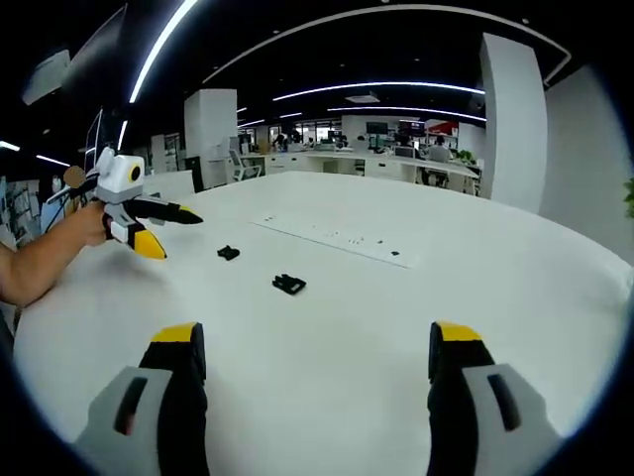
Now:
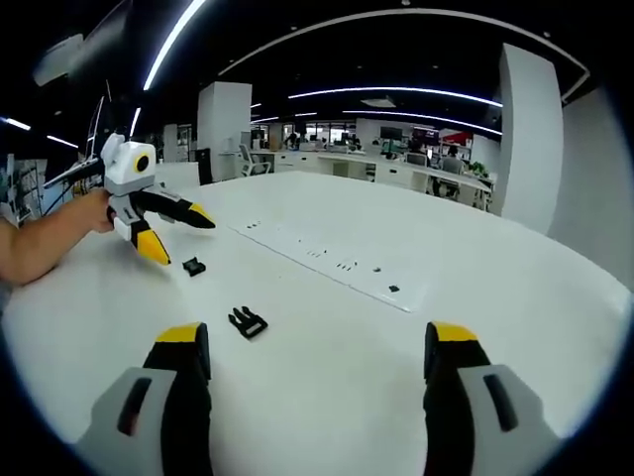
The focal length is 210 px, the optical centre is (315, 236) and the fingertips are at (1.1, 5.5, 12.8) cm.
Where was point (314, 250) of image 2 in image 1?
[327, 232]
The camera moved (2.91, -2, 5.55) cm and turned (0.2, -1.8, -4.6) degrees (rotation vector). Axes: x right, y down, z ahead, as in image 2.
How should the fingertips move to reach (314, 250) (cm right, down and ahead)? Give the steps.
Match in image 1: (327, 232)
Lens distortion: small
With the camera's turn undone = (327, 232) rotated by (-0.2, 1.8, 4.6) degrees = (334, 234)
Parallax in x = 334 - 314 = 20 px
Pixels from centre = 334 - 315 = 19 px
Depth = (focal length × move right - pixels from centre × move ahead) / parallax = (210 × 2.91 - 19 × 5.55) / 20 = (611.1 - 105.45) / 20 = 505.65 / 20 = 25.3 cm
Right of the camera = (x - centre x) × depth / focal length = (314 - 315) × 25.3 / 210 = -0.1 cm
Down from the camera = (y - centre y) × depth / focal length = (250 - 236) × 25.3 / 210 = 1.7 cm
From the fingertips = (right, down, depth) - fingertips = (-0.1, 1.7, 25.3) - (1.1, 5.5, 12.8) = (-1.2, -3.8, 12.5) cm
Would closing now pinch that exact spot? no
